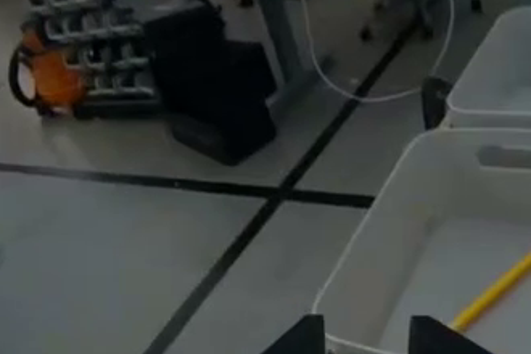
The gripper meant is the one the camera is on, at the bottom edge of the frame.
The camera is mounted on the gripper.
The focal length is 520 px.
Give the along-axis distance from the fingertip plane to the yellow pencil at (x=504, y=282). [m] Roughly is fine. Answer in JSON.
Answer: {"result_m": 0.22}
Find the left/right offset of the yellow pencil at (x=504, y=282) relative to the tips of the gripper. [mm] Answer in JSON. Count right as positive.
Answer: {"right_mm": 107}
